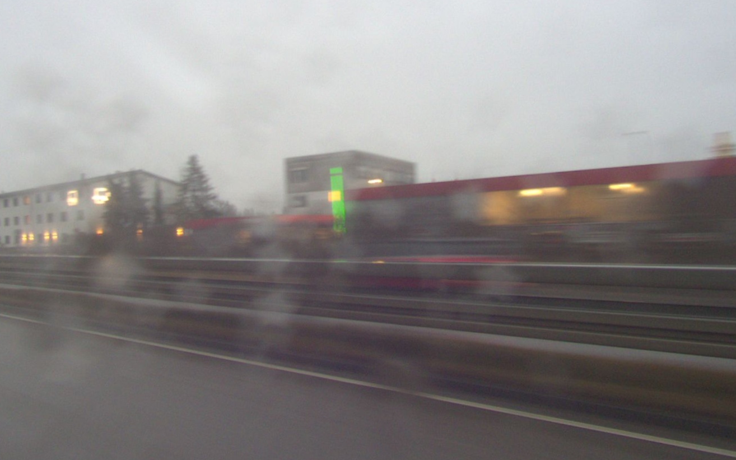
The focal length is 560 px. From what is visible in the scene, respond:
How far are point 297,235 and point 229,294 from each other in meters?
19.9

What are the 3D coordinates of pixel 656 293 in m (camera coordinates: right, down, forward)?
(2.67, 0.59, 5.55)

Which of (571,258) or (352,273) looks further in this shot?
(352,273)

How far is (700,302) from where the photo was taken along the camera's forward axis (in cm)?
558

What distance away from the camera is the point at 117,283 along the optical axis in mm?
10430

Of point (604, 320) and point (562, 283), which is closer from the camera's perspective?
point (604, 320)

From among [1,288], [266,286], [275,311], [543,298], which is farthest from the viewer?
[1,288]

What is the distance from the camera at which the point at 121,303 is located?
12128 mm

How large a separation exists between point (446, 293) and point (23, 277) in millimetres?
10952

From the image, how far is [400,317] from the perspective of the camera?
6818mm

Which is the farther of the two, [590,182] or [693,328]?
[590,182]

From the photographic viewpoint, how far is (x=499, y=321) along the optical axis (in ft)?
20.0

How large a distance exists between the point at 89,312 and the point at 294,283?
18.3ft

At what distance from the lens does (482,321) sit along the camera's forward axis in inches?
244

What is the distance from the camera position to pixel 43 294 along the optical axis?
574 inches

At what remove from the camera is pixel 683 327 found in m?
5.12

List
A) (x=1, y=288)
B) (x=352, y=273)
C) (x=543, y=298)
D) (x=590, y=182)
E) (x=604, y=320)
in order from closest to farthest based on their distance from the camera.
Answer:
(x=604, y=320) → (x=543, y=298) → (x=352, y=273) → (x=1, y=288) → (x=590, y=182)

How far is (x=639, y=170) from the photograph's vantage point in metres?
36.6

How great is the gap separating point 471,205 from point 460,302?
688 inches

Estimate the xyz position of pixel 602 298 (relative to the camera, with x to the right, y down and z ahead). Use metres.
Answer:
(2.36, 0.68, 5.95)

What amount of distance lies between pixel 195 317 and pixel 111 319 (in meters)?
1.74

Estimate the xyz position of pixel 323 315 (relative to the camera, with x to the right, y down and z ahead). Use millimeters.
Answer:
(-602, 1100, 7376)

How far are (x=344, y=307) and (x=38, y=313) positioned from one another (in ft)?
27.1
